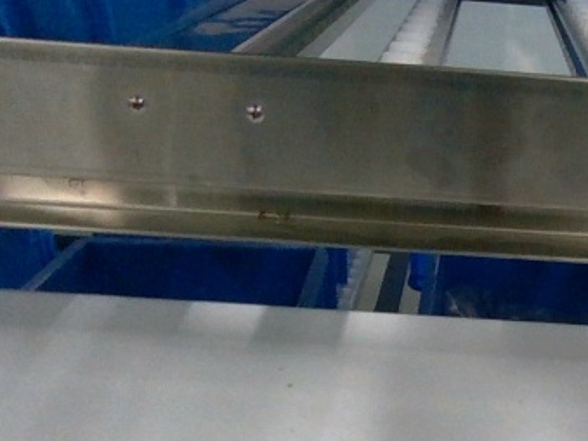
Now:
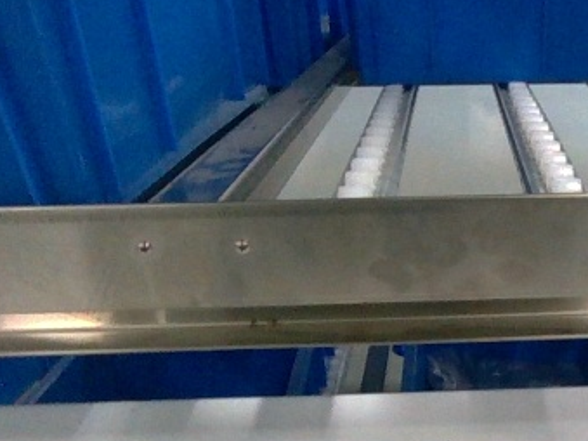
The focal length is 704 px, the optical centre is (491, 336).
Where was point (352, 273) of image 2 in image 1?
[385, 160]
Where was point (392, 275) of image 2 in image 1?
[432, 167]
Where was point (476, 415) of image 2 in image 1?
[508, 349]
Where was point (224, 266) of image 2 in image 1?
[232, 136]
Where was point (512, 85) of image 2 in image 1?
out of view
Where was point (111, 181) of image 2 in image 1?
[104, 21]
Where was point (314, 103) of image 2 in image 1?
out of view
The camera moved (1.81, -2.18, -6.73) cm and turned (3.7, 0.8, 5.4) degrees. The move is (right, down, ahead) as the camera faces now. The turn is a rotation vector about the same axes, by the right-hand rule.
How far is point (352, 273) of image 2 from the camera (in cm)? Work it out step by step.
Match in image 1: (385, 160)
Lens distortion: small
Corrected for the turn = (385, 160) rotated by (-3.7, -0.8, -5.4) degrees = (363, 218)
Disparity in y = 218 - 273 = -55 px
Pixels from centre = 218 - 336 = -118 px
Depth = (focal length * move down - pixels from centre * move ahead) / disparity = (704 * (-2.18) - (-118) * (-6.73)) / (-55) = (-1534.72 - 794.14) / (-55) = -2328.86 / (-55) = 42.3 cm
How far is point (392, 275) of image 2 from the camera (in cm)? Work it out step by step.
Match in image 1: (432, 167)
Lens distortion: small
Corrected for the turn = (432, 167) rotated by (-3.7, -0.8, -5.4) degrees = (410, 221)
Disparity in y = 221 - 275 = -54 px
Pixels from centre = 221 - 336 = -115 px
Depth = (focal length * move down - pixels from centre * move ahead) / disparity = (704 * (-2.18) - (-115) * (-6.73)) / (-54) = (-1534.72 - 773.95) / (-54) = -2308.67 / (-54) = 42.8 cm
